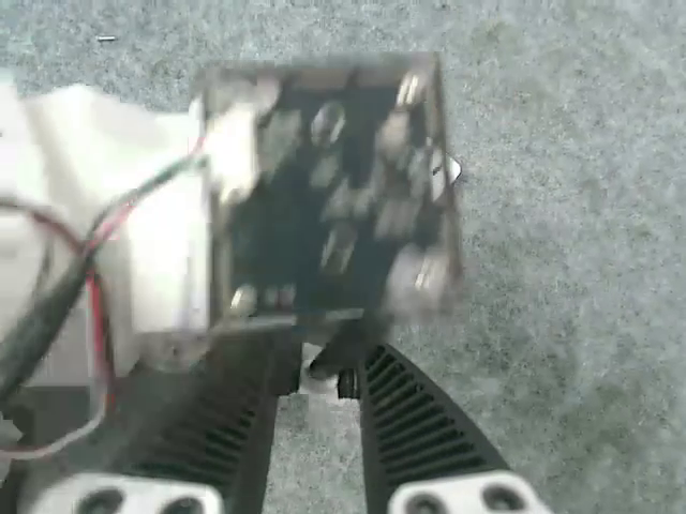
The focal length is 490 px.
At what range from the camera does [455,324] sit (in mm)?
239

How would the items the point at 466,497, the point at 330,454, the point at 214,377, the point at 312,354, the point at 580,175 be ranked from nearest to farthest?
1. the point at 466,497
2. the point at 214,377
3. the point at 312,354
4. the point at 330,454
5. the point at 580,175

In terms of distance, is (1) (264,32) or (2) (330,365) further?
(1) (264,32)

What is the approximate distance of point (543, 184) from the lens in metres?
0.26

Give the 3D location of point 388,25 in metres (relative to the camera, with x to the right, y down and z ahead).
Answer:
(0.029, -0.130, 0.279)

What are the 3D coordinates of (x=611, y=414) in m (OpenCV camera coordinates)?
(0.130, 0.078, 0.232)

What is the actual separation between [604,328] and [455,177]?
105 mm

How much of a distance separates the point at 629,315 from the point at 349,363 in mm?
190

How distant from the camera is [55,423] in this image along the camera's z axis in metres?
0.20

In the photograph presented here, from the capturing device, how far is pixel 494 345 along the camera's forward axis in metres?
0.24

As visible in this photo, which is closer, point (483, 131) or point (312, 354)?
point (312, 354)

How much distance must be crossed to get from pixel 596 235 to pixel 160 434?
0.781 feet

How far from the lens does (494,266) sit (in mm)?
247

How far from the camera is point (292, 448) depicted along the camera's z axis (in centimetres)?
22.5

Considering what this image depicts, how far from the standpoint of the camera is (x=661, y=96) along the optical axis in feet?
0.89

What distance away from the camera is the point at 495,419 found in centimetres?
23.0

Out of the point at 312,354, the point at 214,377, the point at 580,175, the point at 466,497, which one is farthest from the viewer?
the point at 580,175

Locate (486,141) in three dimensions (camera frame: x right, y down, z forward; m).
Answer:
(0.080, -0.059, 0.261)

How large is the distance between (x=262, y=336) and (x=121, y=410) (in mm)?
125

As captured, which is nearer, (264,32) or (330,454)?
(330,454)

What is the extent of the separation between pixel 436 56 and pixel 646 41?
123mm

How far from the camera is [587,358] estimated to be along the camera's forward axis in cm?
23.8

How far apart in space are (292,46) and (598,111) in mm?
173
